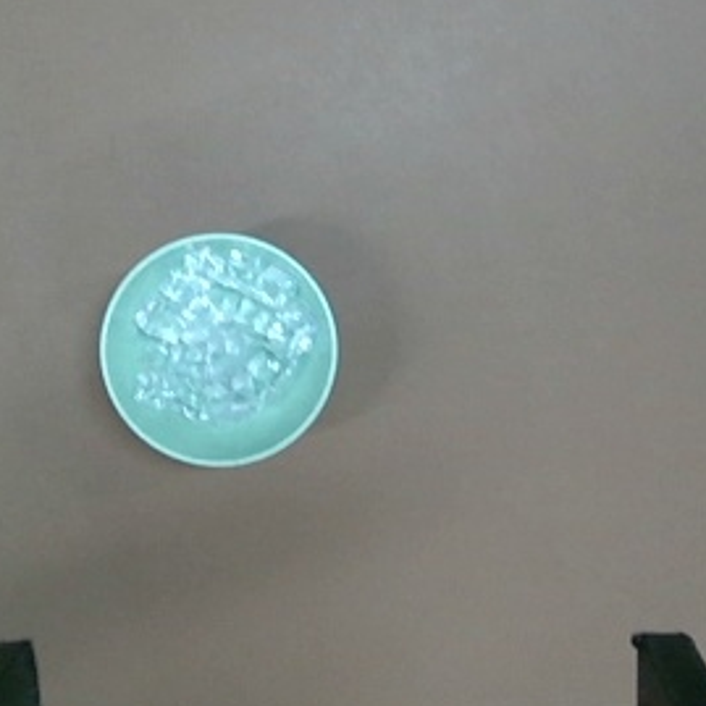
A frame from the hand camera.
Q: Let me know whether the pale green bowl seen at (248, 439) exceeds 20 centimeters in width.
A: Nope.
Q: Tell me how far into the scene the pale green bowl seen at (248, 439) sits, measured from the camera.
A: Approximately 60.3 centimeters.
